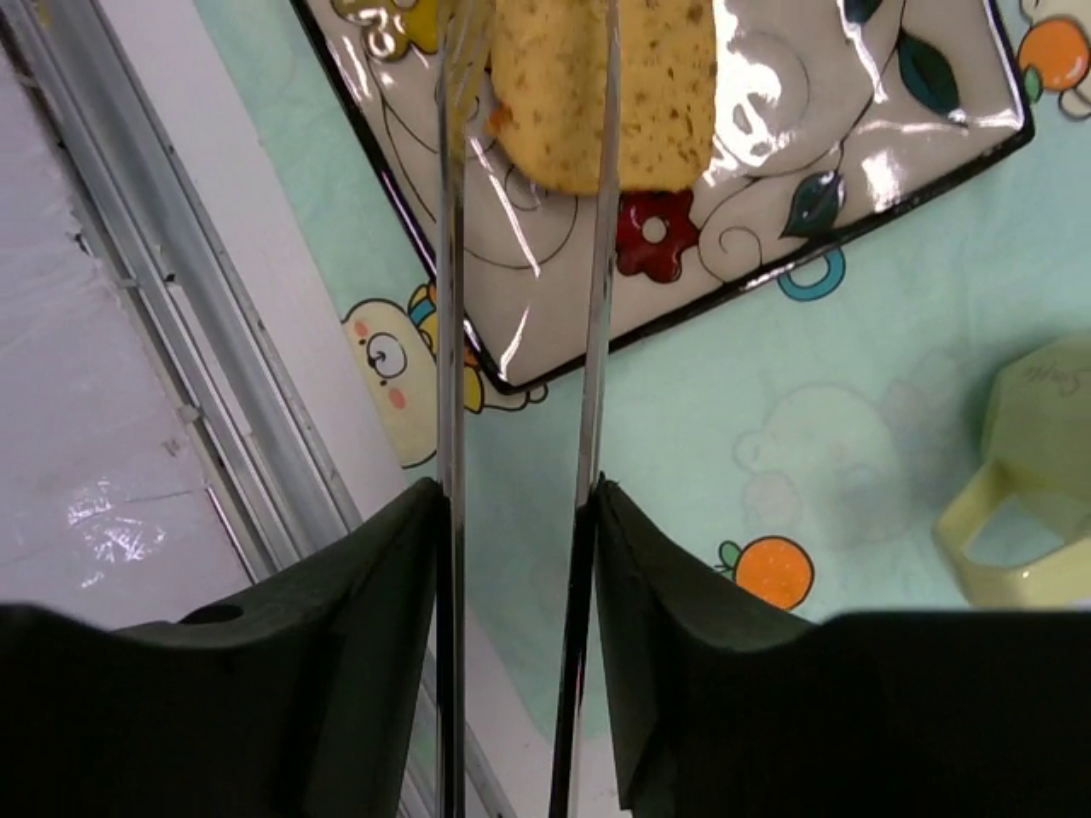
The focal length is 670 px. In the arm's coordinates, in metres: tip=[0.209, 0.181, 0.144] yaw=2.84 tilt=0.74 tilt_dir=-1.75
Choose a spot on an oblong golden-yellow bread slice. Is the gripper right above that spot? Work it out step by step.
Oblong golden-yellow bread slice: pixel (548, 41)
Spot straight below the gripper: (567, 412)
Offset right in the picture ~ -0.004 m
Offset up in the picture ~ 0.132 m
Picture right, in the arm's axes = (cos(yaw), sin(yaw)) = (cos(2.84), sin(2.84)) = (-0.955, 0.297)
Picture up, in the arm's axes = (-sin(yaw), cos(yaw)) = (-0.297, -0.955)
Move = offset right * picture right + offset up * picture up = -0.004 * (-0.955, 0.297) + 0.132 * (-0.297, -0.955) = (-0.035, -0.127) m
New position = tip + move = (0.209, 0.181) + (-0.035, -0.127) = (0.174, 0.054) m
Distance to move = sqrt((-0.035)**2 + (-0.127)**2) = 0.132 m
Lined up (within 0.02 m)? 0.132 >= 0.02, so no
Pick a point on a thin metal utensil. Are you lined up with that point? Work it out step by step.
Thin metal utensil: pixel (607, 222)
Spot straight below the gripper: (567, 412)
Offset right in the picture ~ 0.016 m
Offset up in the picture ~ 0.073 m
Picture right, in the arm's axes = (cos(yaw), sin(yaw)) = (cos(2.84), sin(2.84)) = (-0.955, 0.297)
Picture up, in the arm's axes = (-sin(yaw), cos(yaw)) = (-0.297, -0.955)
Move = offset right * picture right + offset up * picture up = 0.016 * (-0.955, 0.297) + 0.073 * (-0.297, -0.955) = (-0.037, -0.065) m
New position = tip + move = (0.209, 0.181) + (-0.037, -0.065) = (0.172, 0.116) m
Distance to move = sqrt((-0.037)**2 + (-0.065)**2) = 0.075 m
Lined up (within 0.02 m)? 0.075 >= 0.02, so no
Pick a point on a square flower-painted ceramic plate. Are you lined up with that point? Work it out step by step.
Square flower-painted ceramic plate: pixel (861, 106)
Spot straight below the gripper: (567, 412)
Offset right in the picture ~ 0.105 m
Offset up in the picture ~ 0.114 m
Picture right, in the arm's axes = (cos(yaw), sin(yaw)) = (cos(2.84), sin(2.84)) = (-0.955, 0.297)
Picture up, in the arm's axes = (-sin(yaw), cos(yaw)) = (-0.297, -0.955)
Move = offset right * picture right + offset up * picture up = 0.105 * (-0.955, 0.297) + 0.114 * (-0.297, -0.955) = (-0.134, -0.078) m
New position = tip + move = (0.209, 0.181) + (-0.134, -0.078) = (0.075, 0.103) m
Distance to move = sqrt((-0.134)**2 + (-0.078)**2) = 0.155 m
Lined up (within 0.02 m)? 0.155 >= 0.02, so no
